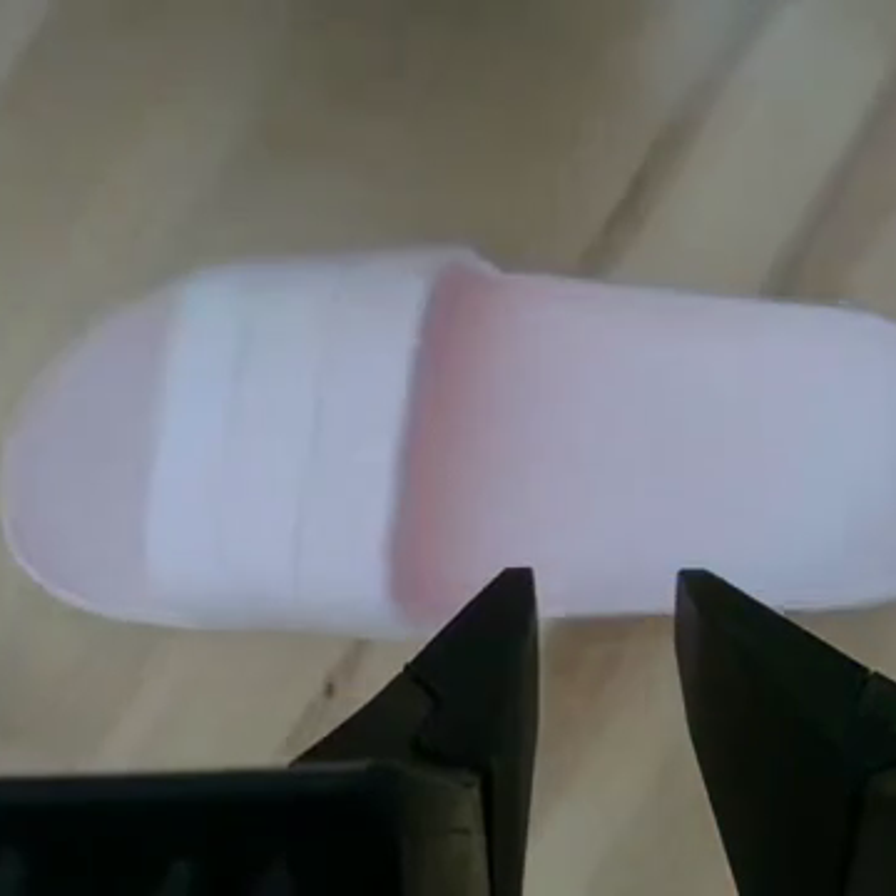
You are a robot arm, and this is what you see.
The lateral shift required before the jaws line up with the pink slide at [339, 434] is 6 centimetres to the left.
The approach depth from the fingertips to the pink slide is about 8 centimetres.
